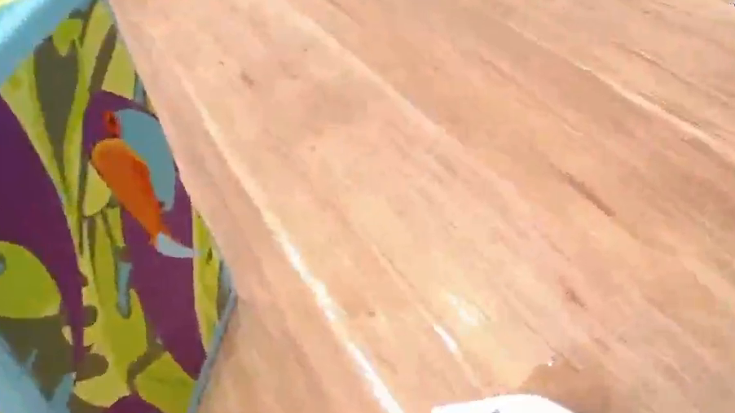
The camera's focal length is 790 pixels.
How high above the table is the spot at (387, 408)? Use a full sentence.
The spot at (387, 408) is 0.0 centimeters above the table.

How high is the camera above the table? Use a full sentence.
The camera is 18.5 centimeters above the table.

